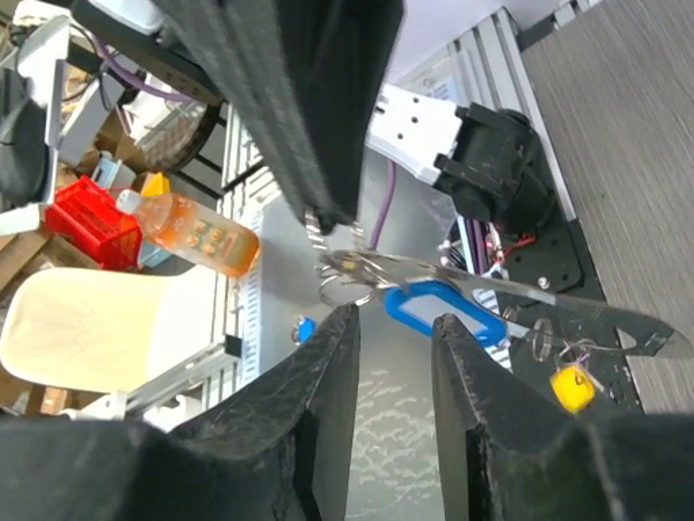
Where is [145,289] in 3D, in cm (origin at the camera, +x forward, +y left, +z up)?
(185.3, 60.7, -8.8)

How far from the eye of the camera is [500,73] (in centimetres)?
69.1

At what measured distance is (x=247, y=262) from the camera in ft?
2.916

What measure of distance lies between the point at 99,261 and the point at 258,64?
3.090 meters

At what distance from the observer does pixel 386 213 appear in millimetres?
743

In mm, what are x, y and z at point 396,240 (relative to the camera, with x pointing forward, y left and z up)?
(714, -62, 24)

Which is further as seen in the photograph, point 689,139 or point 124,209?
point 124,209

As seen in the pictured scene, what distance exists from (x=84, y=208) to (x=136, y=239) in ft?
0.924

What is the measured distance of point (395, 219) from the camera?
0.728 meters

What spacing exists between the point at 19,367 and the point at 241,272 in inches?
41.96

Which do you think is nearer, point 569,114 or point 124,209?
point 569,114

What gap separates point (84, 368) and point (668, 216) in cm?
164.1

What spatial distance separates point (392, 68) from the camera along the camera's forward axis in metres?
0.798

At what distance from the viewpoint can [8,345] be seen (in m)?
1.656

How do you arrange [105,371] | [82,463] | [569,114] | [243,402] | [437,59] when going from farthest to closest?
[105,371], [437,59], [569,114], [243,402], [82,463]

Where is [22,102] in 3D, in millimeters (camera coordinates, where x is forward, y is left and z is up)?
(555, 292, 143)

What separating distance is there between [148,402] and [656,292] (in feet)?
2.495

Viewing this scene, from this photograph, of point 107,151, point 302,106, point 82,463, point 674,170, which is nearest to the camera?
point 82,463

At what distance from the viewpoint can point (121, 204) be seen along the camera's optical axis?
31.63 inches

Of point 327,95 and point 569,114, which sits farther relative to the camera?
point 569,114

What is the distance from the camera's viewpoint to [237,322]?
878 millimetres

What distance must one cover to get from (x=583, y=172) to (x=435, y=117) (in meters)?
0.178

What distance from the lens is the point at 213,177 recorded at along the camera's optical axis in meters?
1.884
